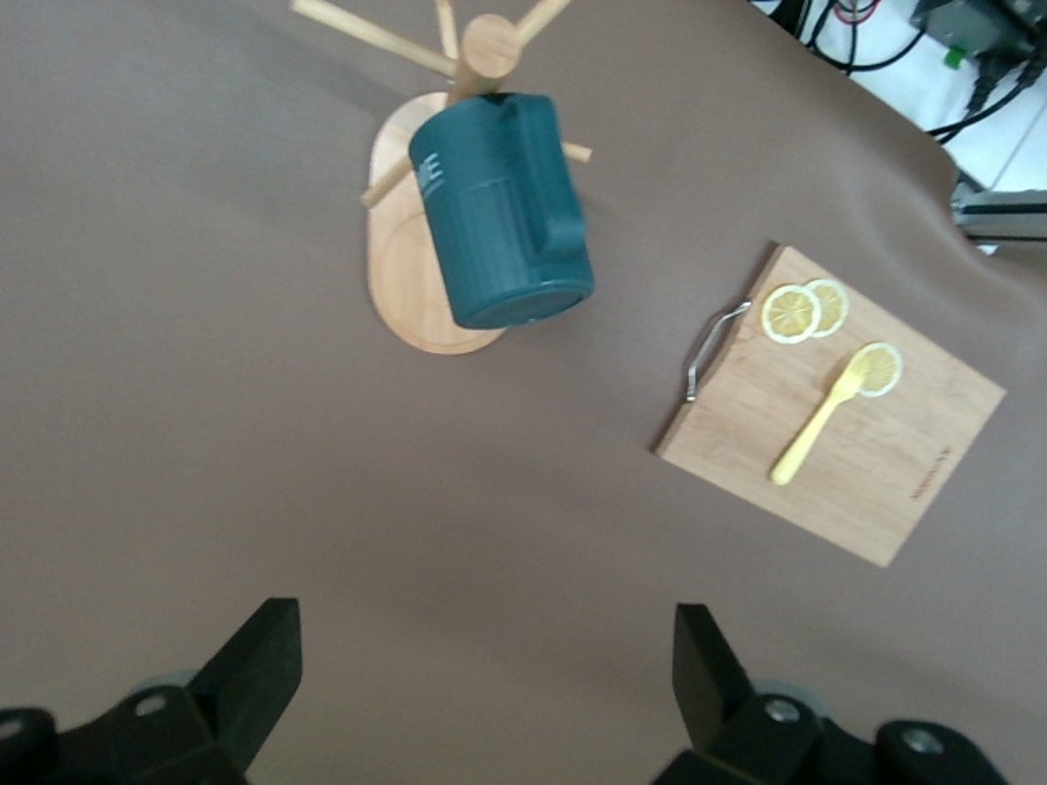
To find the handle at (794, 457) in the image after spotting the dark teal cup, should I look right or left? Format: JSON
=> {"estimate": "right"}
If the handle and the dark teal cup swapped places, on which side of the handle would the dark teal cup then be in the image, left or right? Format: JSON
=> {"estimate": "right"}
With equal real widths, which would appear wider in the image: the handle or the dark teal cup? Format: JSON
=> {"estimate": "the dark teal cup"}
